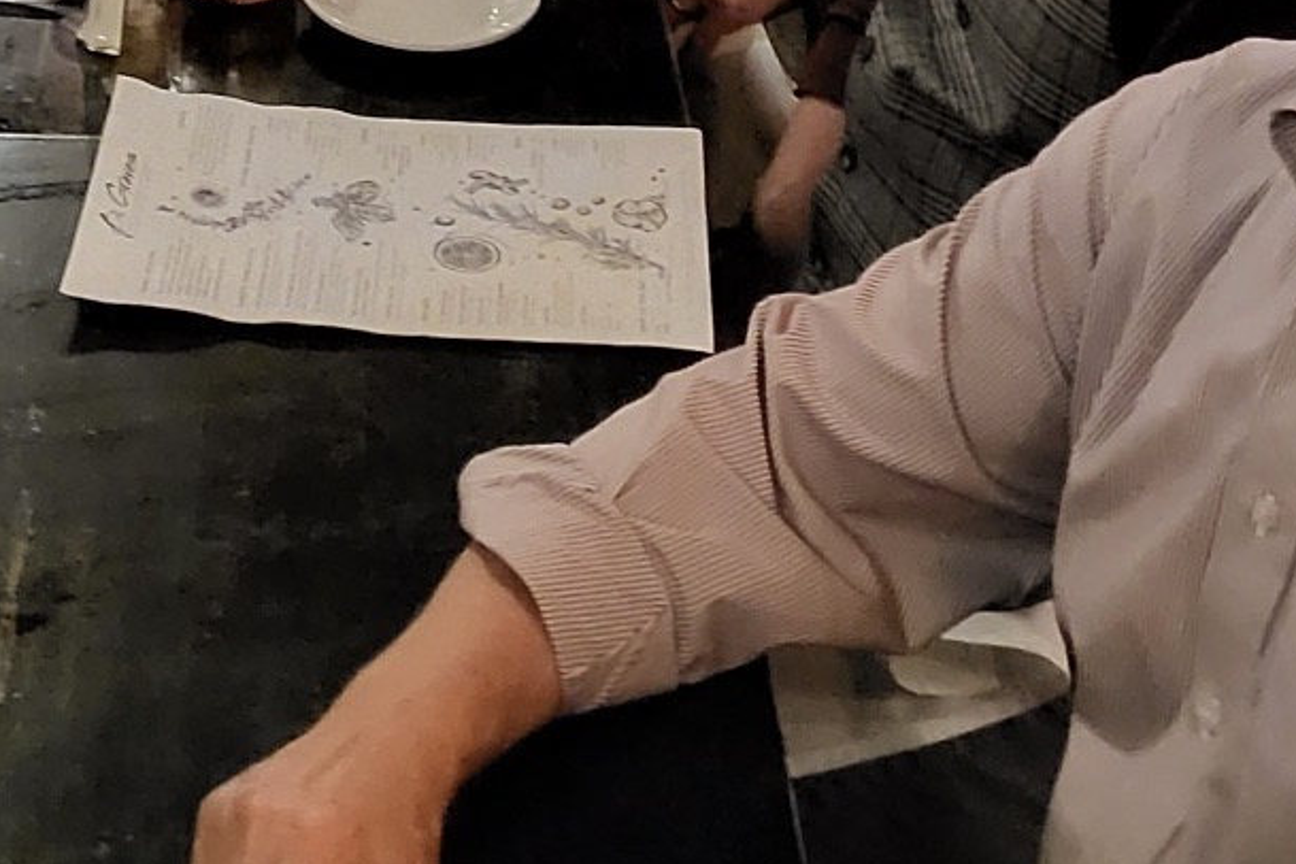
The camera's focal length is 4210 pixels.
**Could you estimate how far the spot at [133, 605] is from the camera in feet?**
approximately 6 feet

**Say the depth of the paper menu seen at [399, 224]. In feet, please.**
approximately 6 feet

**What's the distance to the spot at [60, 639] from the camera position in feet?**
approximately 6 feet

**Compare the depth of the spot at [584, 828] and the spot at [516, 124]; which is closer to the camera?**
the spot at [584, 828]

